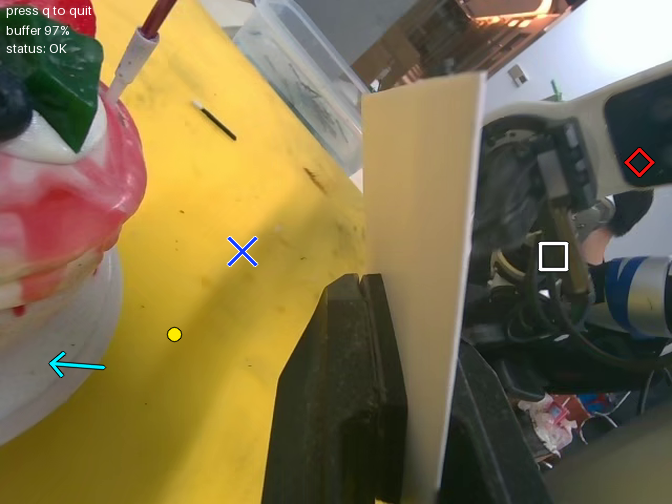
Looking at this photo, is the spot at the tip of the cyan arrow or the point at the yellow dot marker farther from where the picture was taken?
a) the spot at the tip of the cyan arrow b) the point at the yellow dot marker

b

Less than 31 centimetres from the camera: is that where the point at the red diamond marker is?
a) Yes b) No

a

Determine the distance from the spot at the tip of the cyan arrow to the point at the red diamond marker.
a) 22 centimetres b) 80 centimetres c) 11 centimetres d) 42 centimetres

a

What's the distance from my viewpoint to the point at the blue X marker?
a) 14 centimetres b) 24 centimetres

b

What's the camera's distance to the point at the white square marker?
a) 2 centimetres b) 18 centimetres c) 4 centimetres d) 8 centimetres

b

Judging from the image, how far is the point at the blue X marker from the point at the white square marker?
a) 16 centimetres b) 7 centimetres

a

